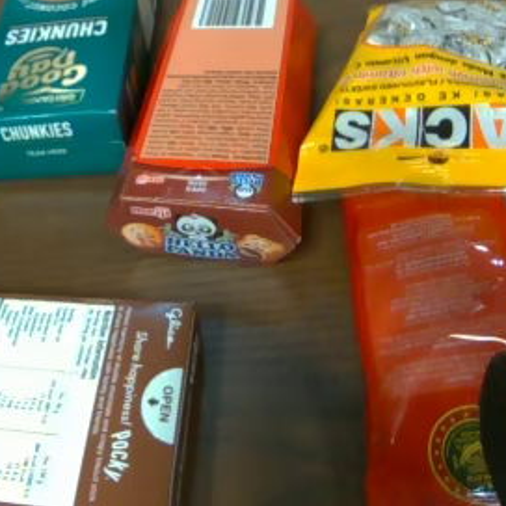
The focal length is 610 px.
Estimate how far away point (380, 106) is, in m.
0.248
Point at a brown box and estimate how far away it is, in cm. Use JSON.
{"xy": [205, 205], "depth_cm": 23.2}
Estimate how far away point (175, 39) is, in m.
0.290
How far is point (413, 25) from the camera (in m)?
0.290
